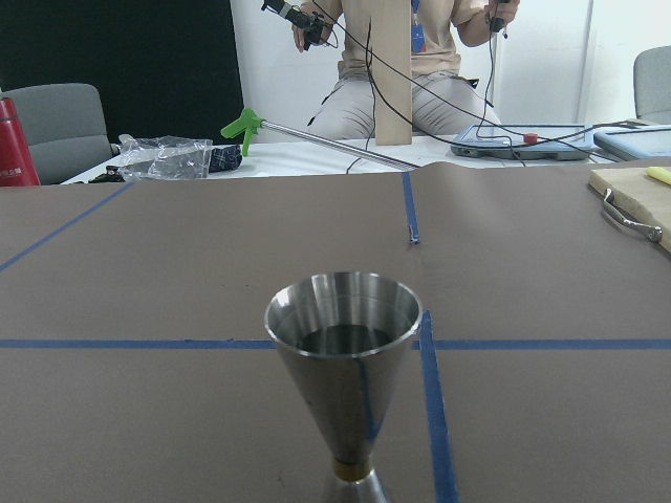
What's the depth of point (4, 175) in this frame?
Approximately 0.773 m.
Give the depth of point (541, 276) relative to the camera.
Approximately 0.392 m.
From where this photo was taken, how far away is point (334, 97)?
Approximately 1.526 m.
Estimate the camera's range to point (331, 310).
Approximately 0.167 m.
